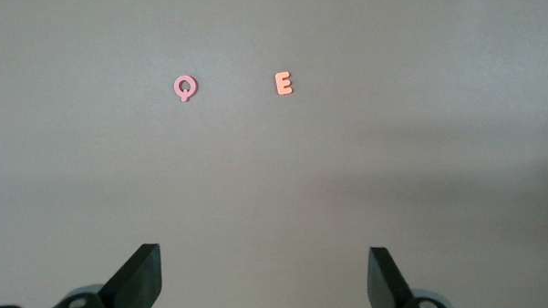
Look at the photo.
up-down alignment to the pink Q-shaped letter at (184, 94), tool frame:
Up 8.4 centimetres.
the pink Q-shaped letter at (184, 94) forward offset from fingertips along the approach axis:
36.7 centimetres.
the pink Q-shaped letter at (184, 94) lateral side relative to the gripper:
Left.
